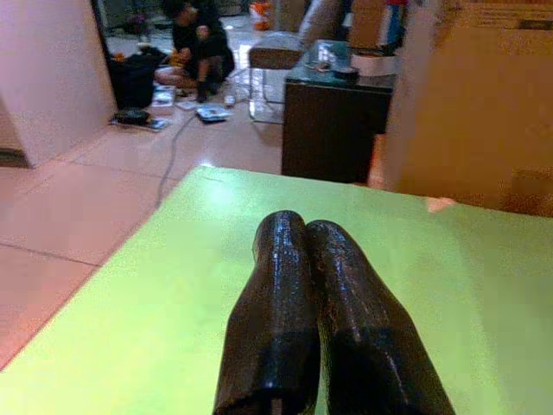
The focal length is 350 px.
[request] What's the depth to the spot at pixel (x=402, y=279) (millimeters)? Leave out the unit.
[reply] 351
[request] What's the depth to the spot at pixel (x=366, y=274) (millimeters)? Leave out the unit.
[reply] 69
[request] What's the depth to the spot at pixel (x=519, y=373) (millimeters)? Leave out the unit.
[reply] 273
